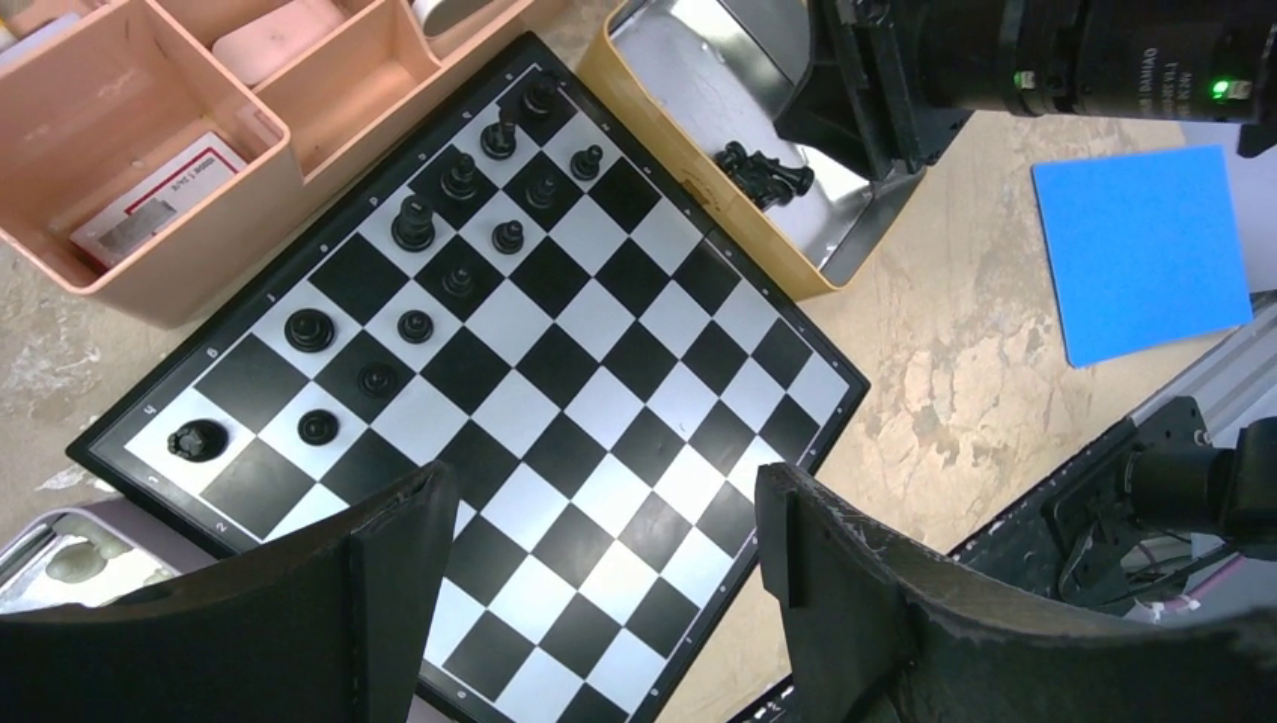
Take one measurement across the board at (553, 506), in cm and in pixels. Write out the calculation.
Actual size ≈ 28.0 cm
Endpoints: (298, 240), (694, 653)
Size in pixels = √((694 − 298)² + (653 − 240)²) = 572 px
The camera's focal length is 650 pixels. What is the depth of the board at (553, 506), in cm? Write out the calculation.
Depth = focal length × actual size / size in pixels = 650 × 28.0 / 572 = 31.8 cm
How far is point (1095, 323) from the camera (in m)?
0.511
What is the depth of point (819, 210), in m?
0.413
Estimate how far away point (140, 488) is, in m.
0.256
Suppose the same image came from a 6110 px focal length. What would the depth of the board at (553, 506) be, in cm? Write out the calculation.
Depth = focal length × actual size / size in pixels = 6110 × 28.0 / 572 = 299.1 cm
